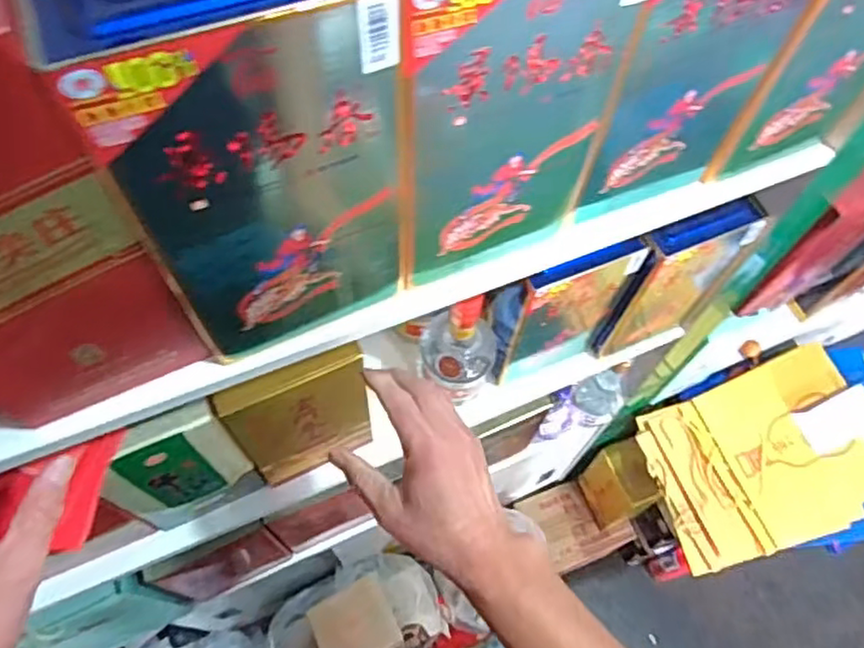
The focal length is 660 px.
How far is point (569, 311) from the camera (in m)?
0.751
